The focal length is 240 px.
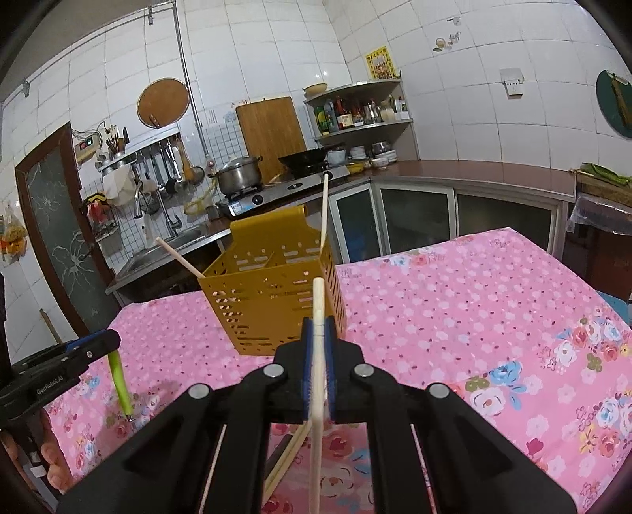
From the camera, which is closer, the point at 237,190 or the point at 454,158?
the point at 237,190

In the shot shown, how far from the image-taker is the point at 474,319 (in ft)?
0.852

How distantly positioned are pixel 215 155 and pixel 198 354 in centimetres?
145.5

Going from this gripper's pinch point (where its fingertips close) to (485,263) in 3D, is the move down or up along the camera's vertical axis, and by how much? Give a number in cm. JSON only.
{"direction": "up", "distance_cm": 3.1}

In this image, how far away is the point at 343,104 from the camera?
4.902 ft

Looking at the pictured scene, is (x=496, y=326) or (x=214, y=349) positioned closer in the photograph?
(x=496, y=326)

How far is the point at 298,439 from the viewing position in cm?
18.4

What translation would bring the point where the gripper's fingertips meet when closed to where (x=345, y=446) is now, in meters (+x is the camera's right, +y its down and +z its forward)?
(0.025, 0.132, 0.042)

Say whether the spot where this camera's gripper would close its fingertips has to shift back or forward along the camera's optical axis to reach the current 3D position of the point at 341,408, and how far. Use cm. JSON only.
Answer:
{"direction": "back", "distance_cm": 6.8}

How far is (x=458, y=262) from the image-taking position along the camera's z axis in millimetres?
379

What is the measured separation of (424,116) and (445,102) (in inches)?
8.32

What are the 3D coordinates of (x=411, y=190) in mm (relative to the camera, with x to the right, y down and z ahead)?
(478, -347, 1127)

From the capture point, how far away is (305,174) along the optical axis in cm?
136.3

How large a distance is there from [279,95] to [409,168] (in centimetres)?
107.8

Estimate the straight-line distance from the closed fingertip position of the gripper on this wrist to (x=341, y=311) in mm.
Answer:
186

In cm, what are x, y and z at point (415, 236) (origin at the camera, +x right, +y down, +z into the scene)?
(55.5, -13.0, 128.3)

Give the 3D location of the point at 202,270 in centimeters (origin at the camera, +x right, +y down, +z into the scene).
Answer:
(-56.7, 5.2, 111.3)

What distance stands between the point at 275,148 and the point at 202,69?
2.754ft

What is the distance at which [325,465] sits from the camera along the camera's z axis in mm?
158

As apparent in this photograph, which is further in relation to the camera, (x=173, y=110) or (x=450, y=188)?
(x=173, y=110)

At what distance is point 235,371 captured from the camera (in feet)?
0.940

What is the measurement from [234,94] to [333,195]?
3.433ft

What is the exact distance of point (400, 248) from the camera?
142.4 centimetres

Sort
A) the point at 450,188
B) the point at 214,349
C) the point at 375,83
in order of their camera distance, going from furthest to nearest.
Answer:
the point at 375,83, the point at 450,188, the point at 214,349

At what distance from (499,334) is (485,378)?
69 mm

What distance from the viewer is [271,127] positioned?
1520 millimetres

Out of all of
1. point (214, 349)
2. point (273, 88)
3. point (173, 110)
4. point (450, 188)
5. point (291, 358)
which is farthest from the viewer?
point (273, 88)
